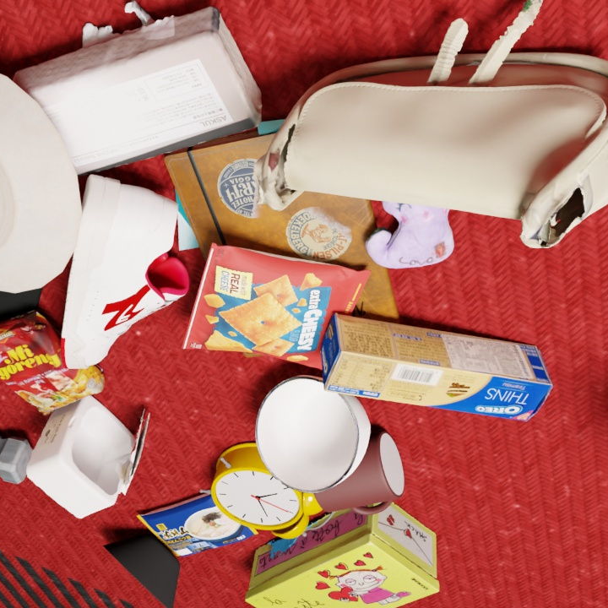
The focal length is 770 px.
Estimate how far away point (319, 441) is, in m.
0.75
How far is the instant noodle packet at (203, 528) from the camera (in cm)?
98.6
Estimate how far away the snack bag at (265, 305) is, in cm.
71.3
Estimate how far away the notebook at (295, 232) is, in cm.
70.2
